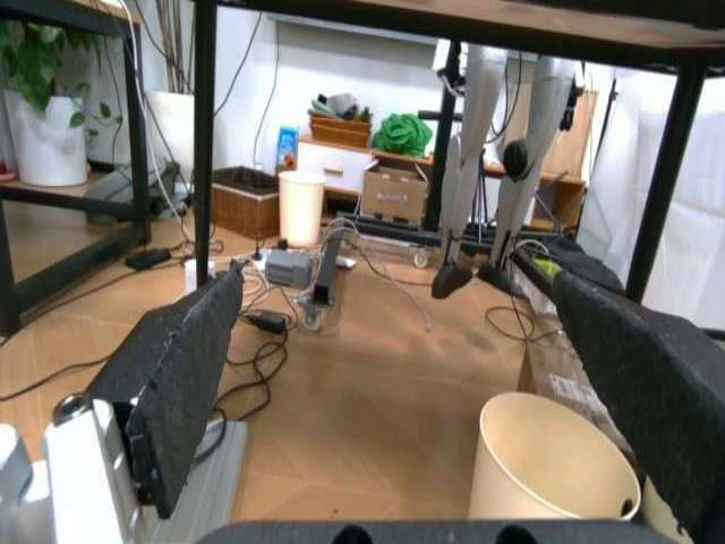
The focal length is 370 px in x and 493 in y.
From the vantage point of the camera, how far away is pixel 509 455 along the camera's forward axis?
685mm

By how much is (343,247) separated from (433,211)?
506 mm

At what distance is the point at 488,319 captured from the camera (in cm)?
158.9

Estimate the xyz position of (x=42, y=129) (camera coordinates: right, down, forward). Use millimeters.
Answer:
(-1895, -647, 2156)

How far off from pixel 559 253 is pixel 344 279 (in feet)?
4.297

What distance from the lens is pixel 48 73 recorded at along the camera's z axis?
2031mm

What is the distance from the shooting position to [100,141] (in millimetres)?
2617

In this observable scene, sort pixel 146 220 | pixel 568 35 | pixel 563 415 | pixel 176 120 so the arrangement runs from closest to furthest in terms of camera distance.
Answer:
pixel 563 415, pixel 568 35, pixel 146 220, pixel 176 120

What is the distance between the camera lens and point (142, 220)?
5.583 feet

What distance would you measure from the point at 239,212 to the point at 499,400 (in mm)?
1656

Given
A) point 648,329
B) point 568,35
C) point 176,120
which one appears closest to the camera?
point 648,329

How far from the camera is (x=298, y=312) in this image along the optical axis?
4.622ft

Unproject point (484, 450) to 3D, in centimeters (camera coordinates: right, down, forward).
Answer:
(18.9, 20.2, 56.4)

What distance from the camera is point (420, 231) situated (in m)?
1.986

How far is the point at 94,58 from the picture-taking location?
2.443 meters

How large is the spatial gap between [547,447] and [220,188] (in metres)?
1.825

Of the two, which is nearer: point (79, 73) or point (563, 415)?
point (563, 415)

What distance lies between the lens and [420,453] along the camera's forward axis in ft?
3.023

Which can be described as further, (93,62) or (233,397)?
(93,62)

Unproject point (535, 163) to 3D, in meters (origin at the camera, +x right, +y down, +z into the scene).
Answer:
(0.562, -0.269, 1.184)

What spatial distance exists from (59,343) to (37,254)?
2.181 feet

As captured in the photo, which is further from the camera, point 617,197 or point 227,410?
point 617,197

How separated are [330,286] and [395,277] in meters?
0.637
